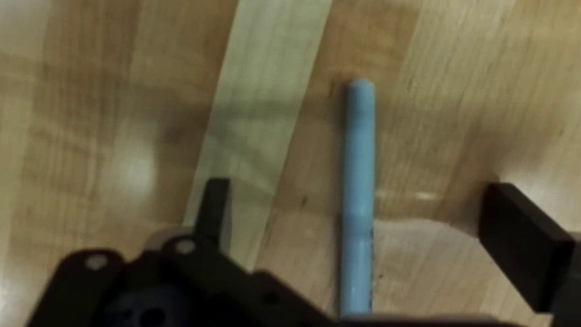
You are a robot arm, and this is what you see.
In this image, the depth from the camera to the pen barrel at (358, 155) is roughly 154 mm.
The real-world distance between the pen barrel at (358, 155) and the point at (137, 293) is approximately 79 mm.
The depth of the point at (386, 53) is 153 mm.
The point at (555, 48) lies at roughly 155 mm from the camera.
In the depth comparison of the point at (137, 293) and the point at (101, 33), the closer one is the point at (137, 293).
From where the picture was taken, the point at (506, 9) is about 151 mm away.
